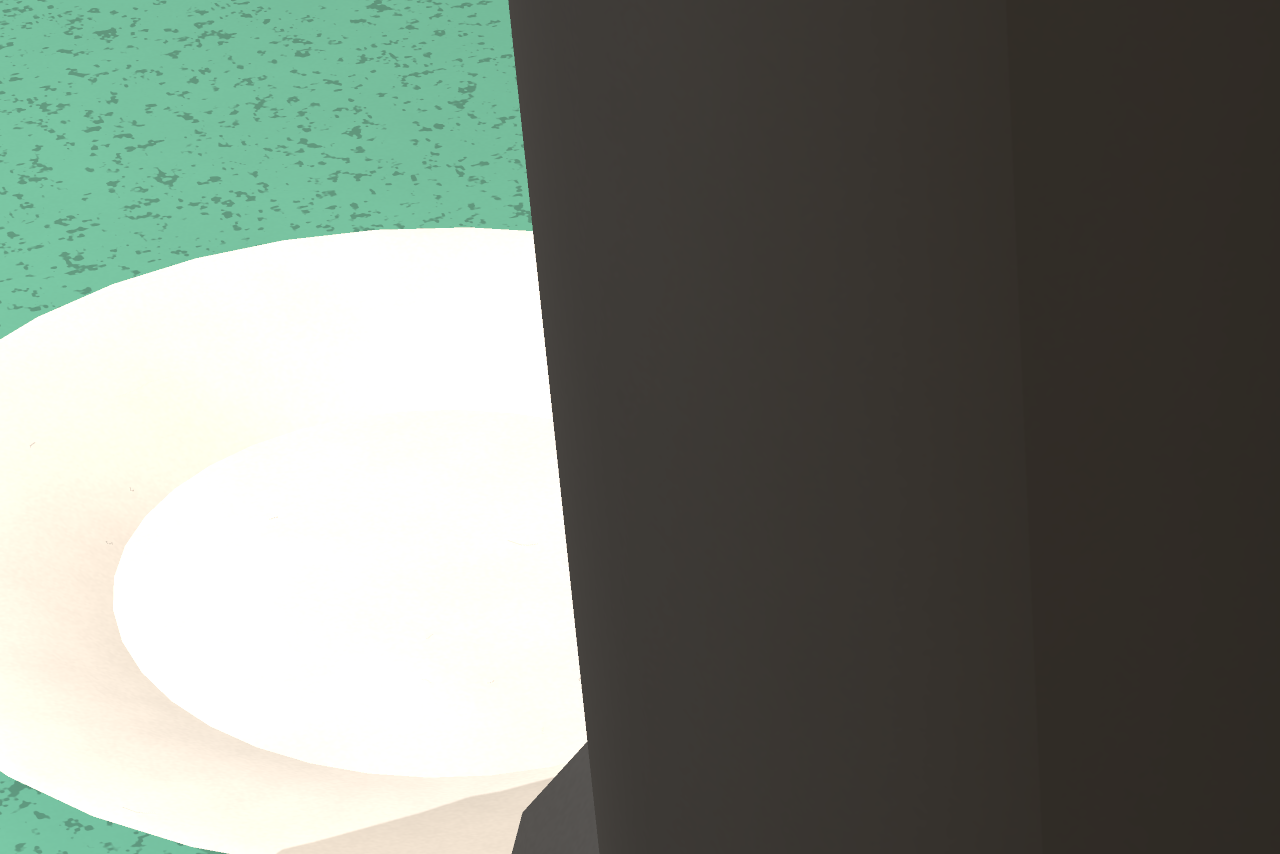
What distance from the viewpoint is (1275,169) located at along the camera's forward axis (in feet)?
1.052

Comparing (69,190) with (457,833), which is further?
(69,190)

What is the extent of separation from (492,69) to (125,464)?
156 millimetres

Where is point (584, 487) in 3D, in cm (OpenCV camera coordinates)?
(-0.4, 0.5, 36.5)

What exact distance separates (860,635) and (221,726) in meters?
0.329

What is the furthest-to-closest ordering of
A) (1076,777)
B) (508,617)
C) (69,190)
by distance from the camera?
(69,190), (508,617), (1076,777)

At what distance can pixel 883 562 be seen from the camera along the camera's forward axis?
33.9cm

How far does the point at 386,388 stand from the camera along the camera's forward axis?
2.420 feet

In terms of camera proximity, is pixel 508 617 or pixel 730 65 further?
pixel 508 617

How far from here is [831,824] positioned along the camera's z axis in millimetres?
354

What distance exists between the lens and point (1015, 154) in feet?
1.040

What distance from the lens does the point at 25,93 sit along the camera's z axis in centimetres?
83.4

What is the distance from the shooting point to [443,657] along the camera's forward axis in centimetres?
67.8

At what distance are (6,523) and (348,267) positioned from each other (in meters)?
0.086

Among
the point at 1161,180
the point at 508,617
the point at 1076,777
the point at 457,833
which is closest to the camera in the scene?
the point at 1161,180

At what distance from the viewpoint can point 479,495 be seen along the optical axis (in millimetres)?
715

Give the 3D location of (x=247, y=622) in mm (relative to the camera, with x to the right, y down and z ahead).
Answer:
(-58, 29, 685)

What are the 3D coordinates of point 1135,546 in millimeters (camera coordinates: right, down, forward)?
(36, 9, 335)

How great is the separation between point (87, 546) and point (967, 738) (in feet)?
1.208

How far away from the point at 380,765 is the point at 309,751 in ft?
0.035

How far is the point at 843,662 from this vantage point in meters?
0.345

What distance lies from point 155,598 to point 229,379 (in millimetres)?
55
